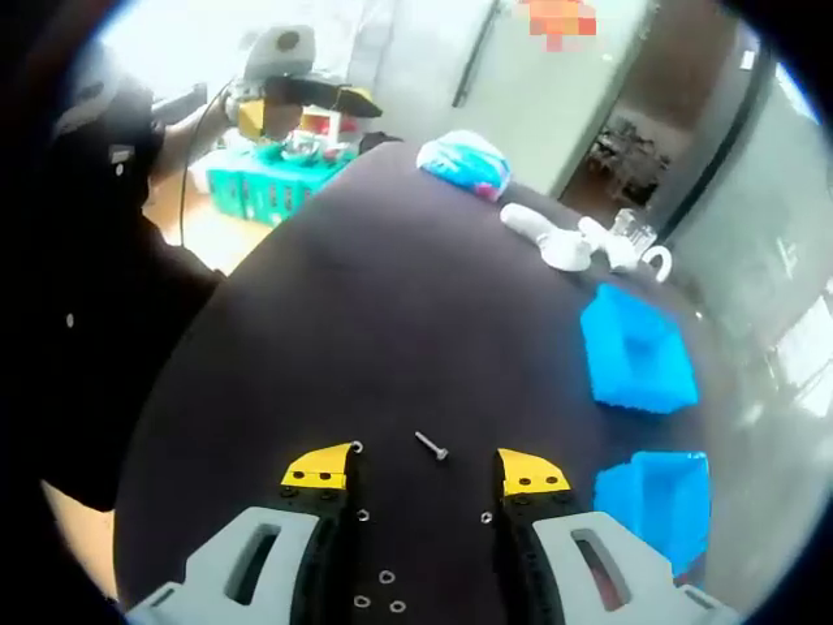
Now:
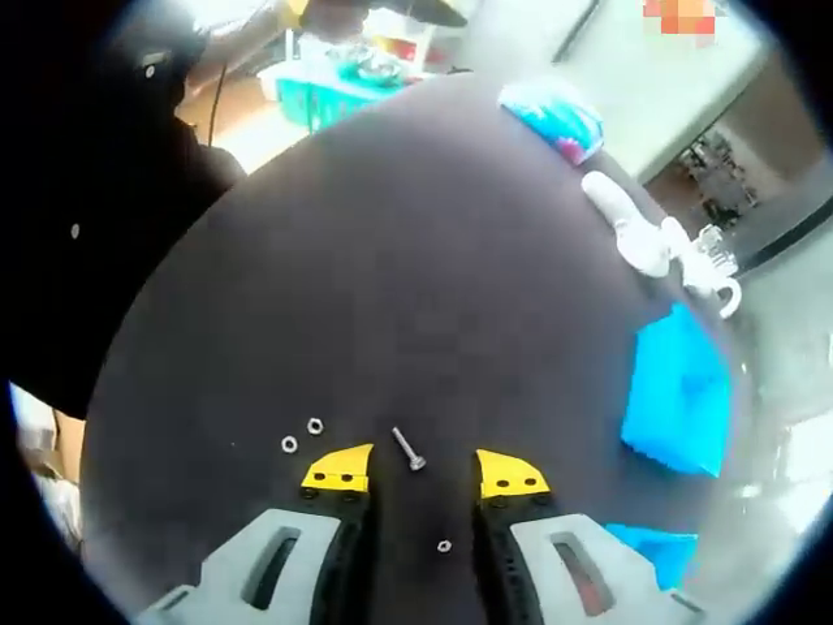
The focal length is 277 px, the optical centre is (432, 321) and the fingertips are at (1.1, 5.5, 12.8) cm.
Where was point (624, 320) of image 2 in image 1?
[564, 312]
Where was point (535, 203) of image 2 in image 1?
[467, 244]
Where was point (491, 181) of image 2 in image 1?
[428, 236]
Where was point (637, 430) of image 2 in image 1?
[606, 390]
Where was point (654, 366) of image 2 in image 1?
[599, 336]
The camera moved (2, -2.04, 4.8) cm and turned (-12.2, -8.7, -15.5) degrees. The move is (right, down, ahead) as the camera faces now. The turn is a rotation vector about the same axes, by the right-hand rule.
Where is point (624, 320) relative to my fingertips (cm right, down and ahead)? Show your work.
In image 1: (564, 312)
Lens distortion: too large to triangulate
Depth ~ 20.5 cm
Right of the camera ~ 17.2 cm
Down from the camera ~ -0.1 cm
Offset = (right, down, depth) - fingertips = (17.2, -0.1, 20.5) - (1.1, 5.5, 12.8) = (16.1, -5.6, 7.7) cm
Would the fingertips close on that exact spot? no
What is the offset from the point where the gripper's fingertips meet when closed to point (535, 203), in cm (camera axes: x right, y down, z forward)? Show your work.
In image 1: (467, 244)
Lens distortion: too large to triangulate
Depth ~ 21.8 cm
Right of the camera ~ 9.2 cm
Down from the camera ~ -10.5 cm
Offset = (right, down, depth) - fingertips = (9.2, -10.5, 21.8) - (1.1, 5.5, 12.8) = (8.1, -16.0, 9.0) cm
Would the fingertips close on that exact spot? no
